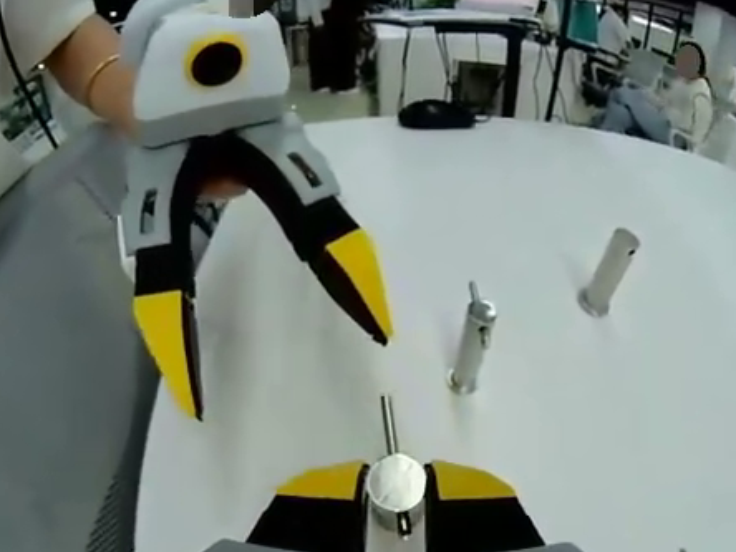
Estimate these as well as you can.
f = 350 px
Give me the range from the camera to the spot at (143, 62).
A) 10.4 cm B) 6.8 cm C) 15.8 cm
A) 10.4 cm
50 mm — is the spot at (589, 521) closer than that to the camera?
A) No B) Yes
A) No
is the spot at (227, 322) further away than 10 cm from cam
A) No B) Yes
B) Yes
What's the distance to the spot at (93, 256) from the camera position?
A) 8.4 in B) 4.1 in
A) 8.4 in
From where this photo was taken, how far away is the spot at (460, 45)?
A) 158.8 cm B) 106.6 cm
A) 158.8 cm
